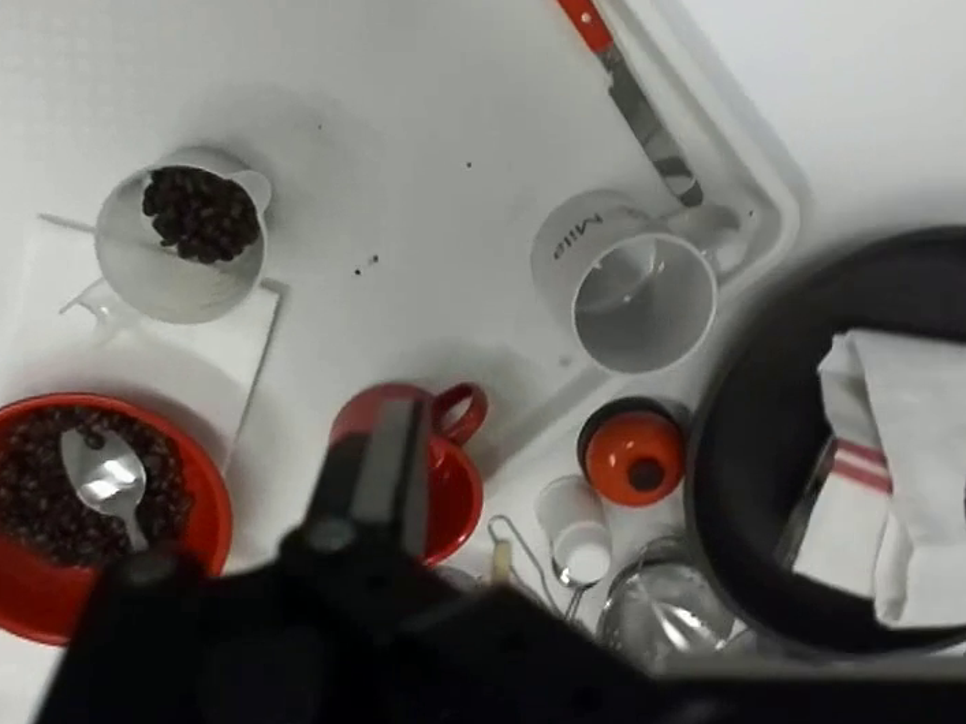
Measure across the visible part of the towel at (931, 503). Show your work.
Real size ≈ 16.8 cm
Edges: (913, 628), (956, 344)
Size in pixels = √((956 - 913)² + (628 - 344)²) = 287 px
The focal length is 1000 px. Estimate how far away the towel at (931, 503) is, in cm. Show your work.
Depth = focal length · real size / size in pixels = 1000 · 16.8 / 287 = 58.5 cm
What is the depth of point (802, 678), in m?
0.10
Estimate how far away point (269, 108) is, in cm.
56.5
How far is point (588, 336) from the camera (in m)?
0.58
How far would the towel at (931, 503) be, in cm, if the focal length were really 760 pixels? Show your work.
Depth = focal length · real size / size in pixels = 760 · 16.8 / 287 = 44.5 cm
